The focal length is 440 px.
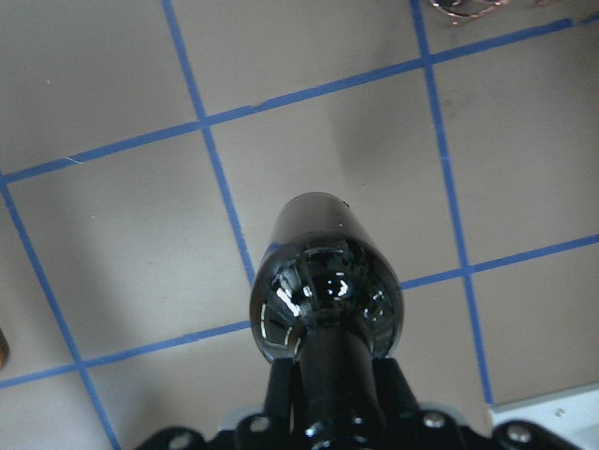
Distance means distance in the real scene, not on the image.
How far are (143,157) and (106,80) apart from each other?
8.8 cm

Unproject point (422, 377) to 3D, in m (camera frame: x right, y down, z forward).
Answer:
(0.152, 0.191, 0.546)

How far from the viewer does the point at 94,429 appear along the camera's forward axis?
570 millimetres

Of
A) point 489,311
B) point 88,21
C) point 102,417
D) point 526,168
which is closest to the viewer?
point 88,21

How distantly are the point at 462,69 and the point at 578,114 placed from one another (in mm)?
138

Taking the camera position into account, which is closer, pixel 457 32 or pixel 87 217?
pixel 457 32

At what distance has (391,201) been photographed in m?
0.491

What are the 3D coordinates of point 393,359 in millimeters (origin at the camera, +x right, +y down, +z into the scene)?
(31, 45, 146)

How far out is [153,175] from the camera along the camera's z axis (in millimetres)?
486

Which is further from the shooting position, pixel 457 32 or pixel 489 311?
pixel 489 311

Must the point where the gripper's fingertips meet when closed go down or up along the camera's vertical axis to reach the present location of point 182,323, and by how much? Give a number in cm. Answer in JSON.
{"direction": "down", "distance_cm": 6.3}

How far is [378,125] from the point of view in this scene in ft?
1.545

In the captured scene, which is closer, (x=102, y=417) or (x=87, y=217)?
(x=87, y=217)

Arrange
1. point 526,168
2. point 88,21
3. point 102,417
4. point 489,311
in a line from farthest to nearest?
1. point 102,417
2. point 489,311
3. point 526,168
4. point 88,21

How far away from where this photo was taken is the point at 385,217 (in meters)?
0.496

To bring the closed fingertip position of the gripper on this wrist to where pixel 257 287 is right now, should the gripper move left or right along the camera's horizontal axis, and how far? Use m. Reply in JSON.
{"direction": "left", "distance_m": 0.031}

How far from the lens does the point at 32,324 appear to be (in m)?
0.533

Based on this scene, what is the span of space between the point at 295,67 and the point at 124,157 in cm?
21.1

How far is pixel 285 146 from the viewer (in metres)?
0.477

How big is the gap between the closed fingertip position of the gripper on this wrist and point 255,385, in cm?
42.3

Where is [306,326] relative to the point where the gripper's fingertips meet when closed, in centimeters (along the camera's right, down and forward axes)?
(-1.0, -1.8, 0.9)

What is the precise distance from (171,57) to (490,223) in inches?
15.54

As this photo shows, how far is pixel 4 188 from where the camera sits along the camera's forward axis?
49.1cm

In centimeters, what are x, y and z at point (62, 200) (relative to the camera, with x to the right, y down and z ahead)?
(-27.2, -2.8, 49.4)

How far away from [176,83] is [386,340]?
0.377 metres

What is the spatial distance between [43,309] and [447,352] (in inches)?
19.58

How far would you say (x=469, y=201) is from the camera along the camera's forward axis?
0.491m
